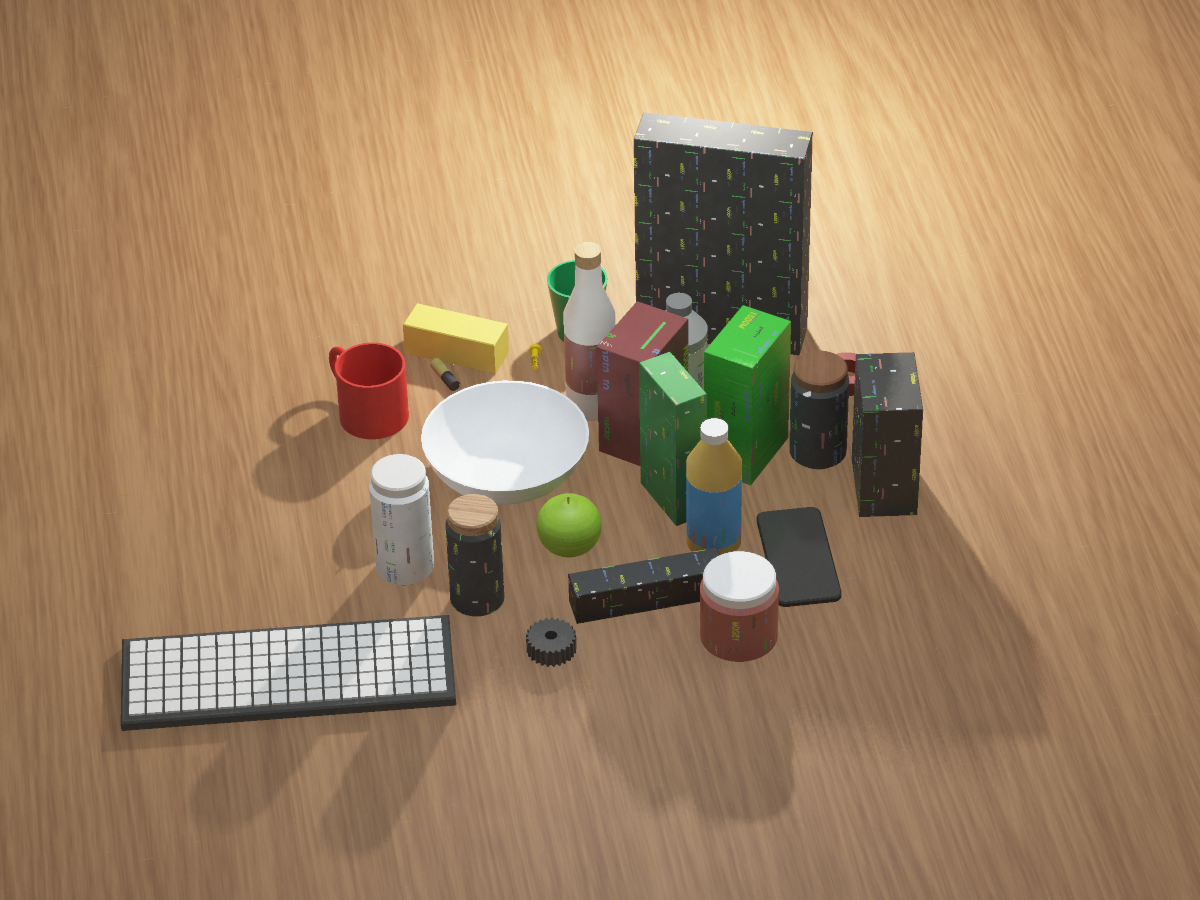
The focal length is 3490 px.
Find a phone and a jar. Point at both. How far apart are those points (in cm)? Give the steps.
Phone: pixel (799, 556), depth ≈ 389.5 cm
Jar: pixel (739, 607), depth ≈ 372.6 cm
Difference across the image ≈ 8.9 cm
Depth difference = 389.5 - 372.6 = 16.9 cm
Total distance = √(difference across the image² + depth difference²) = √(8.9² + 16.9²) = 19.1 cm
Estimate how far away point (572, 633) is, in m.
3.790
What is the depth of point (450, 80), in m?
4.607
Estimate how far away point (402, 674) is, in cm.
375.4
